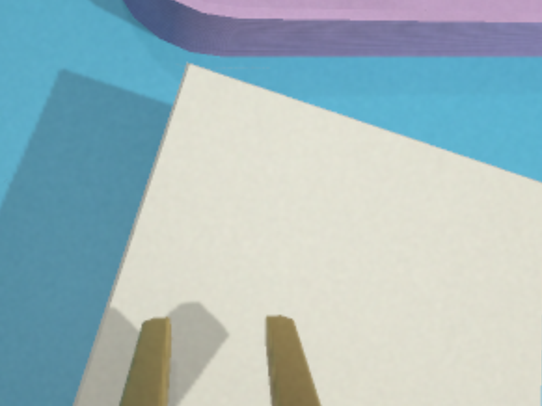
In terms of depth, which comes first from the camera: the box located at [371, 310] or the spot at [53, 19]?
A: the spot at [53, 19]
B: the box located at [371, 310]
B
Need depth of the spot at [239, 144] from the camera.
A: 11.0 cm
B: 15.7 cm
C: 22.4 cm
B
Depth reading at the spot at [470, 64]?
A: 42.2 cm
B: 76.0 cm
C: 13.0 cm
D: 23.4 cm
D
